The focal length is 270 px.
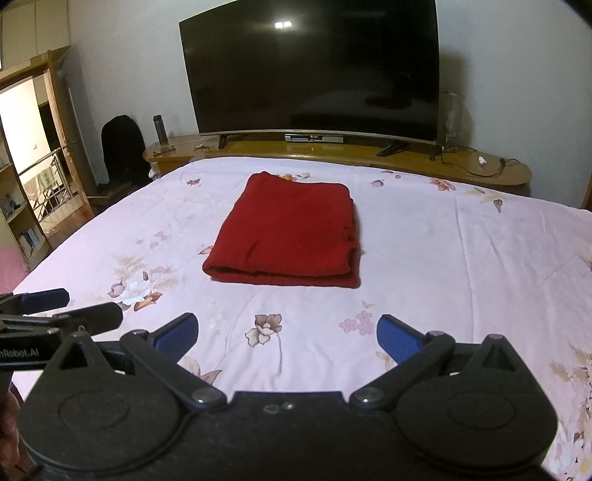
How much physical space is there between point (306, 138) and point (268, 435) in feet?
4.129

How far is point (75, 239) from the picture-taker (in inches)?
21.15

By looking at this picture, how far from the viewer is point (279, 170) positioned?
69.7 cm

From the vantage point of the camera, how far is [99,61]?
1562 millimetres

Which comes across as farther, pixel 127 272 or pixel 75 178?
pixel 75 178

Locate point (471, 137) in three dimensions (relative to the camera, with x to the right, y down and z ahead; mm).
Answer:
(872, -547, 1019)

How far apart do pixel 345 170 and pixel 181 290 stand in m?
0.490

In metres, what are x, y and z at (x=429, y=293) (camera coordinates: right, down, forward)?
(0.186, 0.054, 0.331)

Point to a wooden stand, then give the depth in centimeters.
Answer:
(333, 151), 106.7 centimeters

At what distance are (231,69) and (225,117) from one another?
25.9cm

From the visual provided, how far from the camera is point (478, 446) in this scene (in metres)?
0.034

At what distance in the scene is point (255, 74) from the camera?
3.453ft

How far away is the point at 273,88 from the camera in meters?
1.068

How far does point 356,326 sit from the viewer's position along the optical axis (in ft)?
1.006

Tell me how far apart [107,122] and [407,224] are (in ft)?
8.648

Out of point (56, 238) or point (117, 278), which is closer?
point (117, 278)

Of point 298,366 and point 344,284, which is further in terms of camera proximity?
point 344,284

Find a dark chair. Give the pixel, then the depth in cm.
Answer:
(122, 148), 191.7 cm

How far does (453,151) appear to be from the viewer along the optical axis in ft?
3.305
